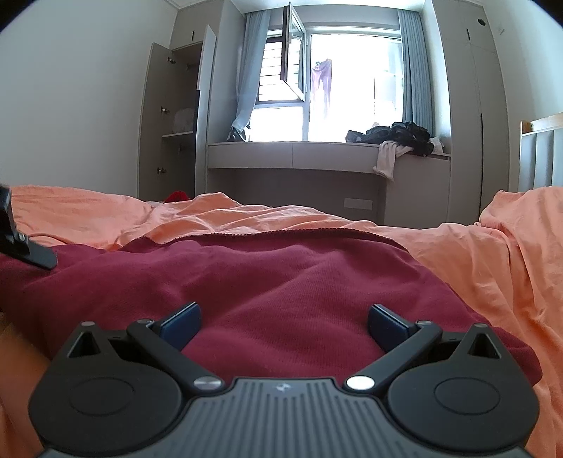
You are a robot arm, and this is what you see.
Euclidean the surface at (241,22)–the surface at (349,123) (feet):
5
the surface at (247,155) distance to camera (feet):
6
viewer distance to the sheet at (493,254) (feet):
1
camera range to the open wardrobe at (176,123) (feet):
7
